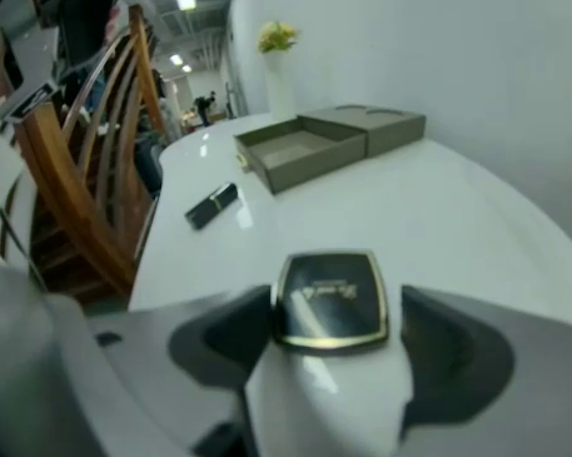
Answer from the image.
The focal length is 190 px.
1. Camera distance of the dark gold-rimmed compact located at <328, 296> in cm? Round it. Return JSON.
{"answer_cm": 10}
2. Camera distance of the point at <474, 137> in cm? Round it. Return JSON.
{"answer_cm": 21}
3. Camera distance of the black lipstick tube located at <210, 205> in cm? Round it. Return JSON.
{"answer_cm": 23}
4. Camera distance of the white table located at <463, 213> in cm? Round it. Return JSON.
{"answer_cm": 15}
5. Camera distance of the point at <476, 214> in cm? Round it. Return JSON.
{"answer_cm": 14}
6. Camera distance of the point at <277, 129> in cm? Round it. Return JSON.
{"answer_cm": 41}
